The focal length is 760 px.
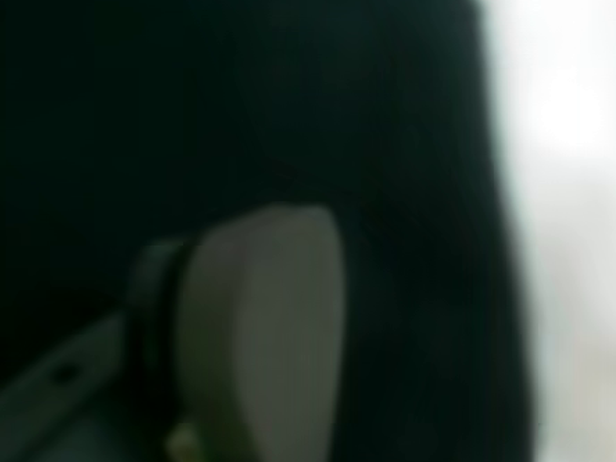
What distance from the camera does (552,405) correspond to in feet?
0.63

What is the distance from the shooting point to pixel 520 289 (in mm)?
191

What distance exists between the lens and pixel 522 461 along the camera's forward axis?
182 millimetres

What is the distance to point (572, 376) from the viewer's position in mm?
193

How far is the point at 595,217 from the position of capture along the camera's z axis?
195mm

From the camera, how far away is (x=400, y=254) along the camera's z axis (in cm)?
17.7
